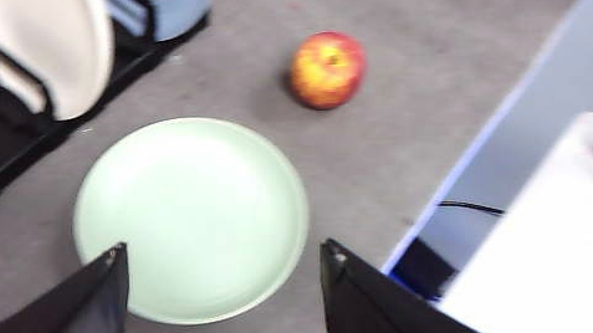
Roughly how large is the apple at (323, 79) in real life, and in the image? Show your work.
Physical size ≈ 7.7 cm
Opposite edges: (314, 107), (339, 34)
Size in pixels = √((339 - 314)² + (107 - 34)²) = 77 px
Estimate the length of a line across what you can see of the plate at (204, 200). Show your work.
Physical size ≈ 19.9 cm
Opposite edges: (119, 141), (267, 296)
Size in pixels = √((267 - 119)² + (296 - 141)²) = 214 px
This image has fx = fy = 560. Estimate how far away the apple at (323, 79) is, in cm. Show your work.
Depth = focal length · physical size / size in pixels = 560 · 7.7 / 77 = 56.0 cm
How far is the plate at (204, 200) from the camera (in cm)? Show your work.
Depth = focal length · physical size / size in pixels = 560 · 19.9 / 214 = 52.1 cm
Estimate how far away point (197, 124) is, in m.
0.550
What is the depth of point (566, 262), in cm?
49.6
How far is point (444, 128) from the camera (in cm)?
57.7
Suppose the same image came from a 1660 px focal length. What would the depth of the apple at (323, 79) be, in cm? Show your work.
Depth = focal length · physical size / size in pixels = 1660 · 7.7 / 77 = 166.0 cm
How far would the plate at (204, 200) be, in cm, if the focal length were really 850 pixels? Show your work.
Depth = focal length · physical size / size in pixels = 850 · 19.9 / 214 = 79.0 cm
